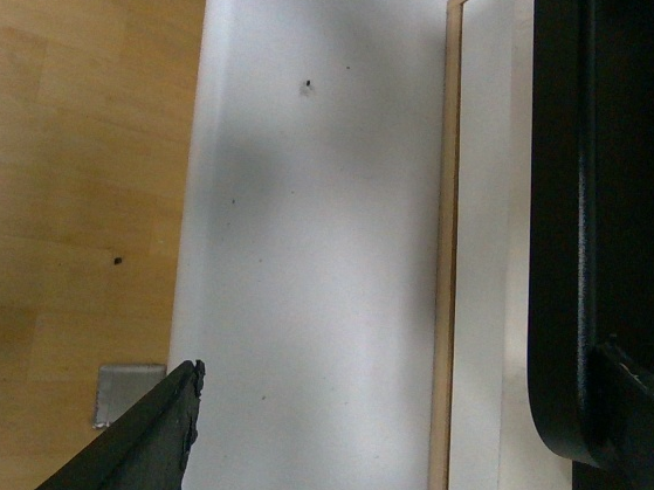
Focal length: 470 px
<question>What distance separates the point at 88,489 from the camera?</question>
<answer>65 millimeters from the camera.</answer>
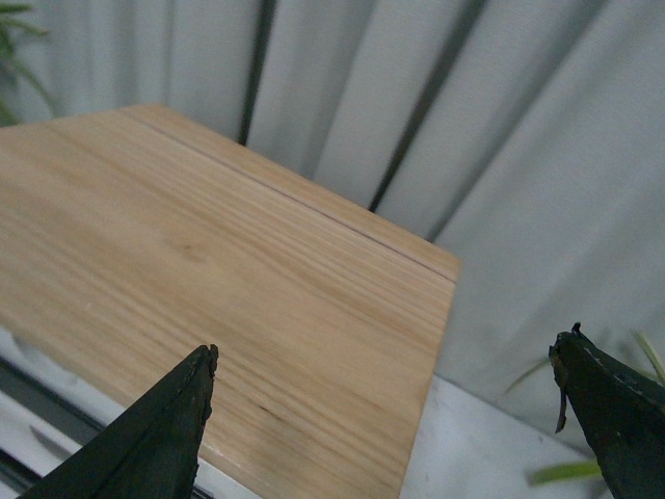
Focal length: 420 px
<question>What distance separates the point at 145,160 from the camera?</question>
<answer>342 millimeters from the camera.</answer>
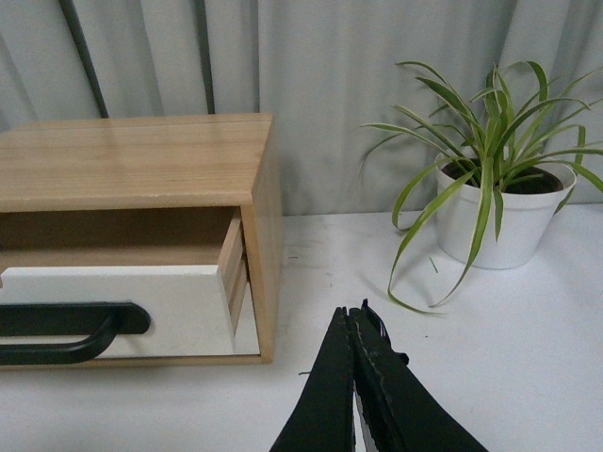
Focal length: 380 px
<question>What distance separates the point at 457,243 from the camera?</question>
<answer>554 millimeters from the camera.</answer>
